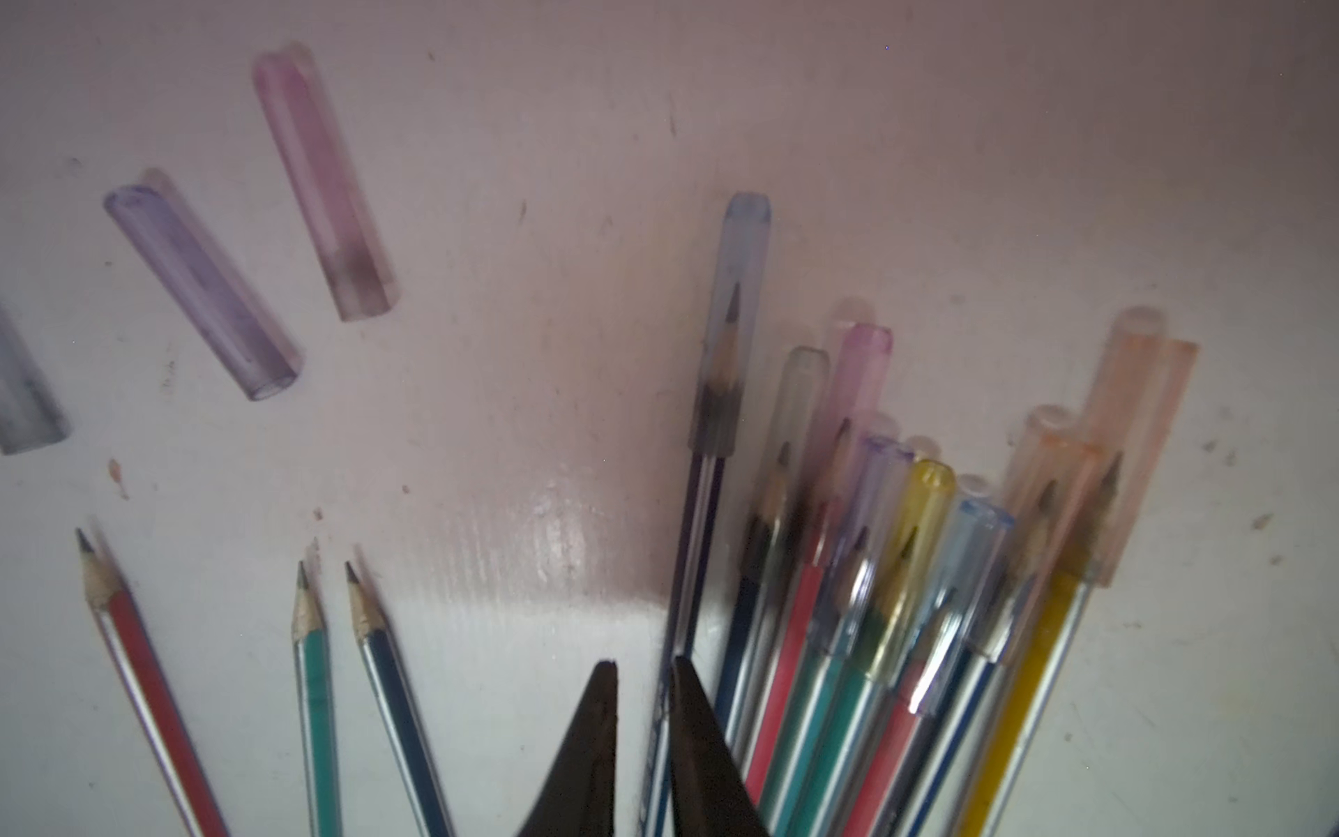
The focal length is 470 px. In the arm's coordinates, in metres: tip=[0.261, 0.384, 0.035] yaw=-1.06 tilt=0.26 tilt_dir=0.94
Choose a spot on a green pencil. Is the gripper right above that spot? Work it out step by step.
Green pencil: at (309, 626)
Where the gripper would land: (661, 612)
Error right in the image ≈ -0.096 m
Error up in the image ≈ -0.010 m
Image right, in the arm's axes = (cos(yaw), sin(yaw)) = (cos(-1.06), sin(-1.06)) = (0.489, -0.872)
Image up, in the arm's axes = (-sin(yaw), cos(yaw)) = (0.872, 0.489)
Move = error right · image right + error up · image up = -0.096 · (0.489, -0.872) + (-0.010) · (0.872, 0.489) = (-0.056, 0.079) m
New position = tip + move = (0.261, 0.384) + (-0.056, 0.079) = (0.205, 0.463) m
Length of the move = √((-0.056)² + 0.079²) = 0.097 m
Lined up (within 0.02 m)? 0.097 ≥ 0.02, so no
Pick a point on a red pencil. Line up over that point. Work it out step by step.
Red pencil: at (109, 600)
Where the gripper would land: (661, 612)
Error right in the image ≈ -0.157 m
Error up in the image ≈ -0.007 m, ignoring height (the point only appears above the landing spot because of the viewpoint)
Image right, in the arm's axes = (cos(yaw), sin(yaw)) = (cos(-1.06), sin(-1.06)) = (0.489, -0.872)
Image up, in the arm's axes = (-sin(yaw), cos(yaw)) = (0.872, 0.489)
Move = error right · image right + error up · image up = -0.157 · (0.489, -0.872) + (-0.007) · (0.872, 0.489) = (-0.083, 0.133) m
New position = tip + move = (0.261, 0.384) + (-0.083, 0.133) = (0.178, 0.517) m
Length of the move = √((-0.083)² + 0.133²) = 0.157 m
Lined up to begin with (within 0.02 m)? 0.157 ≥ 0.02, so no
